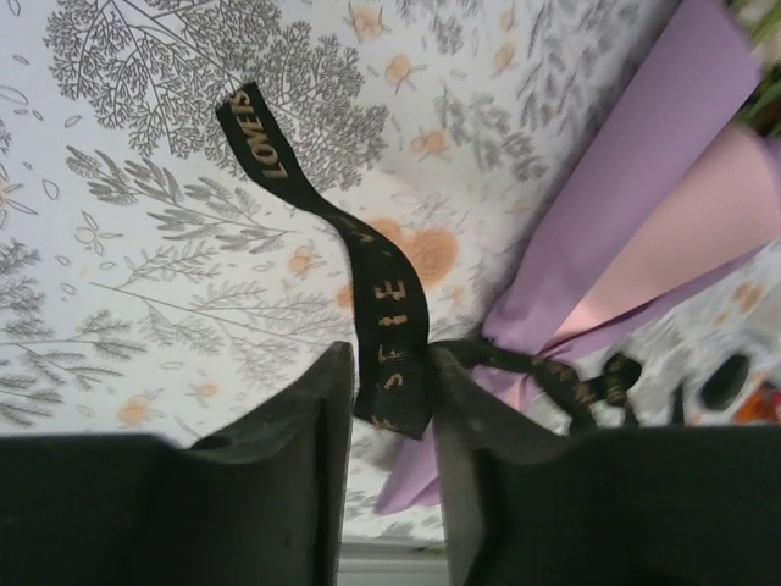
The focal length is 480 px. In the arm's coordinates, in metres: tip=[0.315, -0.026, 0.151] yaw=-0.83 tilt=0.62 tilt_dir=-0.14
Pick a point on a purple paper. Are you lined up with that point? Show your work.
Purple paper: at (698, 73)
Going straight down, the gripper lands at: (267, 221)
Error right in the image ≈ 0.233 m
Error up in the image ≈ 0.068 m
Image right, in the arm's axes = (cos(yaw), sin(yaw)) = (cos(-0.83), sin(-0.83)) = (0.675, -0.738)
Image up, in the arm's axes = (-sin(yaw), cos(yaw)) = (0.738, 0.675)
Move = error right × image right + error up × image up = 0.233 × (0.675, -0.738) + 0.068 × (0.738, 0.675) = (0.207, -0.126) m
New position = tip + move = (0.315, -0.026) + (0.207, -0.126) = (0.522, -0.152) m
Distance to move = √(0.207² + (-0.126)²) = 0.242 m
Lined up (within 0.02 m)? 0.242 ≥ 0.02, so no
